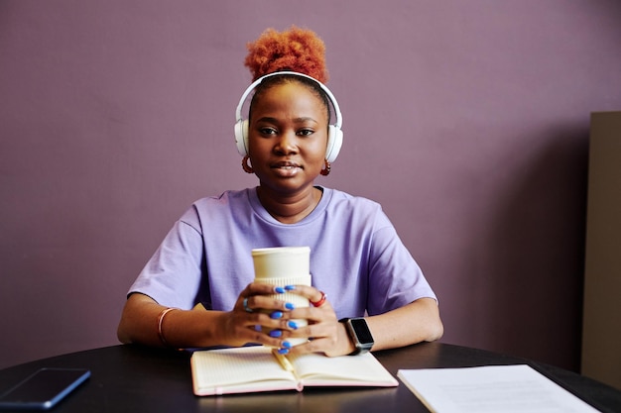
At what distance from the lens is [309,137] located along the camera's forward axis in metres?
1.32

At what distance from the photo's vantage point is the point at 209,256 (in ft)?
4.38

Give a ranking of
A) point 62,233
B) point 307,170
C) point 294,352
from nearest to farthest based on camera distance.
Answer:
point 294,352 → point 307,170 → point 62,233

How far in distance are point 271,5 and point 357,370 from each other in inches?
61.6

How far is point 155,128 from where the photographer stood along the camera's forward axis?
2.01 meters

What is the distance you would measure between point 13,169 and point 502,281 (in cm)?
192

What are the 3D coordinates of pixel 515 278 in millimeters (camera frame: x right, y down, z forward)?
(823, 291, 2150)

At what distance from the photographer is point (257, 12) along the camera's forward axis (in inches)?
79.8

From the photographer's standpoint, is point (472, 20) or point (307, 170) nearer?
point (307, 170)

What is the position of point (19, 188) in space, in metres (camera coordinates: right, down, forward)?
(-1.07, -0.07, 1.97)

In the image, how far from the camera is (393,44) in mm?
2072

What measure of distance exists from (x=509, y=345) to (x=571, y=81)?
42.8 inches

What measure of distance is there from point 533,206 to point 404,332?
50.9 inches

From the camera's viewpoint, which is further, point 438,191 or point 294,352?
point 438,191

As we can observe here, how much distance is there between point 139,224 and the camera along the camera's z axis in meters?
2.02

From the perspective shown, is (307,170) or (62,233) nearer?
(307,170)

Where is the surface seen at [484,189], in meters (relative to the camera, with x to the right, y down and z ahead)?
(0.69, -0.07, 2.12)

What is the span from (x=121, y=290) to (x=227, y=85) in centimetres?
88

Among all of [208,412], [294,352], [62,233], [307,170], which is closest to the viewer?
[208,412]

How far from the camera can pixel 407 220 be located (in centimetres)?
212

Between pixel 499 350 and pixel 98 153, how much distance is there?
5.70 feet

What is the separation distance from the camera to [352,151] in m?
2.08

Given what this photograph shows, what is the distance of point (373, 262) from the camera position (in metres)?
1.38
